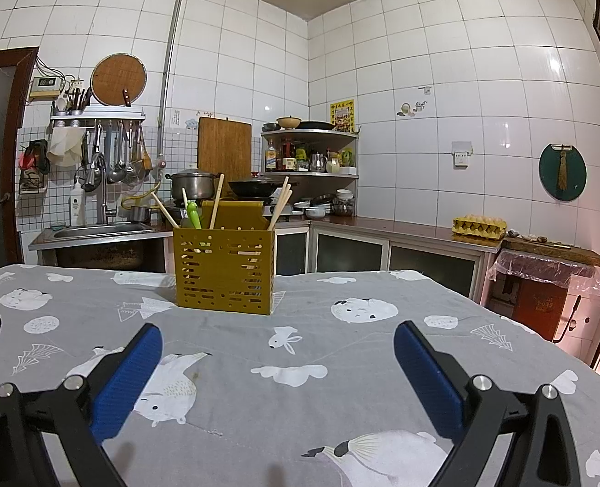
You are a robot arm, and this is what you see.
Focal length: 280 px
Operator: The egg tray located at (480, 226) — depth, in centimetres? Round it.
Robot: 128 centimetres.
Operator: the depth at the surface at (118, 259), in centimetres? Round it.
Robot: 106 centimetres.
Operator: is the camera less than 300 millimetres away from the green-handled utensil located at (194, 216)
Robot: No.
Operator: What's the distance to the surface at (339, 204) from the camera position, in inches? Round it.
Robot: 84 inches.
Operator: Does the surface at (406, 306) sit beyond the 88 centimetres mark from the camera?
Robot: No.
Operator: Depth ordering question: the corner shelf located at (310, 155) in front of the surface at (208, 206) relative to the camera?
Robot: No.
